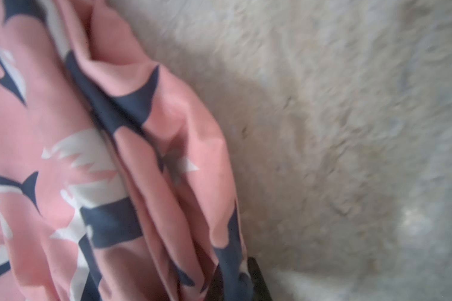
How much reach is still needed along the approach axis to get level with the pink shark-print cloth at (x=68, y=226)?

3.1 cm more.

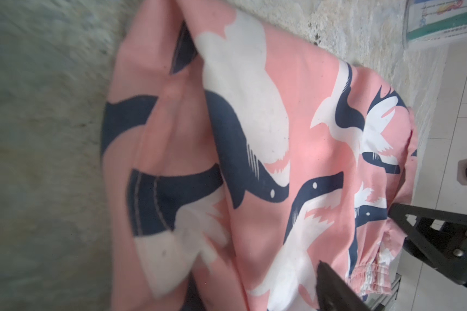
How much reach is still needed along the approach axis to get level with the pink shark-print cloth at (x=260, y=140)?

2.0 cm more.

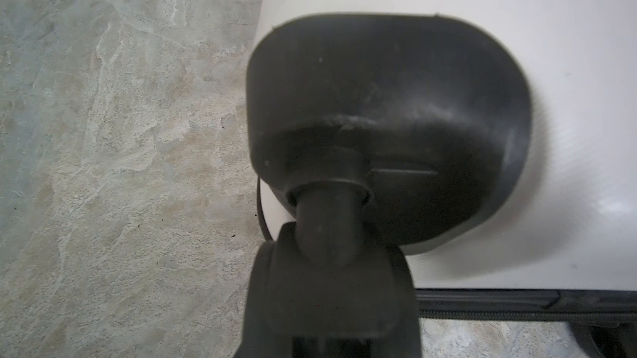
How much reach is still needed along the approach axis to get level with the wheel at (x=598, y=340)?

8.8 cm more.

